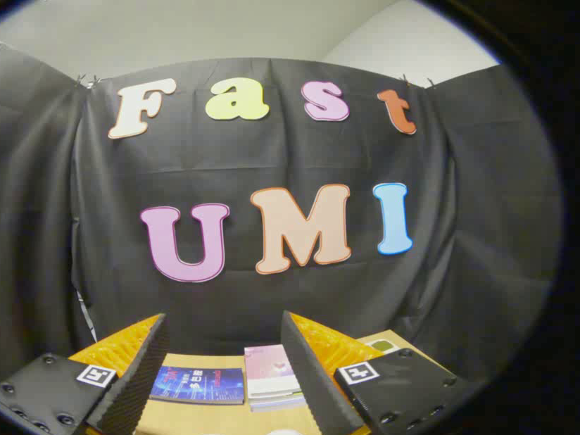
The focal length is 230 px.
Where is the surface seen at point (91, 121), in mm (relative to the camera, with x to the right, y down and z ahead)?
(-785, -496, 618)

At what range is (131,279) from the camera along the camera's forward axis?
66.0 cm

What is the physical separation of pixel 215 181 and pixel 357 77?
0.881 metres

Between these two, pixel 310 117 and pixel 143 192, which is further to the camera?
pixel 310 117

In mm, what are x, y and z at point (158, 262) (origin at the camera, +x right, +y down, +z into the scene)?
(-449, 181, 689)

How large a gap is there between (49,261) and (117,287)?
0.961ft

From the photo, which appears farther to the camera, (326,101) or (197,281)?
(326,101)

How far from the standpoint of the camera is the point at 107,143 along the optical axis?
0.647 meters

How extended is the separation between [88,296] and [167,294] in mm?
356

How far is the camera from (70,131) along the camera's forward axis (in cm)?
56.0

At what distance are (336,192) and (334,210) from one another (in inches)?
2.82

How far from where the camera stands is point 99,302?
60.3cm

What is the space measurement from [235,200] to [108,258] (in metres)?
0.537

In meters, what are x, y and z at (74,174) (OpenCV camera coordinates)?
(-0.821, -0.219, 0.597)

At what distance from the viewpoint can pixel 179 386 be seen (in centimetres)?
37.8

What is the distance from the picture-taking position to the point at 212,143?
735 millimetres

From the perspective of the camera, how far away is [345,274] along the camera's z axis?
0.815 m

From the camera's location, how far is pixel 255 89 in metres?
0.769

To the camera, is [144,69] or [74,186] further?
[144,69]

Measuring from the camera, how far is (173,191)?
2.320ft

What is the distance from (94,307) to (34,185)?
0.597 m
